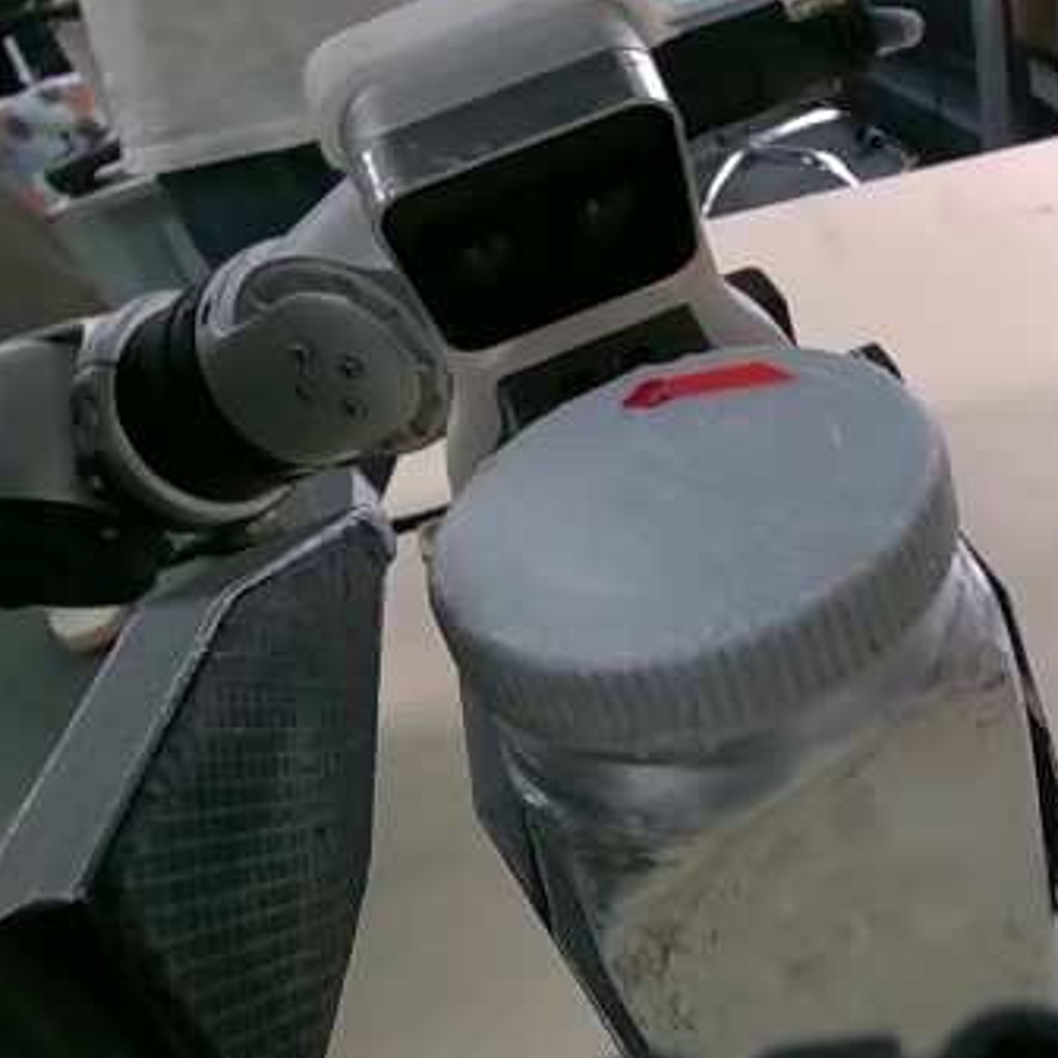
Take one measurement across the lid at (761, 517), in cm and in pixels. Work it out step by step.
Actual size ~ 4.1 cm
Endpoints: (462, 667), (938, 429)
Size in the image = sqrt((938 - 462)**2 + (667 - 429)**2) = 532 px
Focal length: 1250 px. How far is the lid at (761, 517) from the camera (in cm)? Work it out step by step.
Distance from the camera = focal length * actual size / size in the image = 1250 * 4.1 / 532 = 9.6 cm
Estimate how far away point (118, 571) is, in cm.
33.4
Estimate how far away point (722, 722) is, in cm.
7.9
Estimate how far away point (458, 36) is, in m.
0.163
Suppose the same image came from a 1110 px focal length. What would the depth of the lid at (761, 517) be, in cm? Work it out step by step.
Distance from the camera = focal length * actual size / size in the image = 1110 * 4.1 / 532 = 8.6 cm
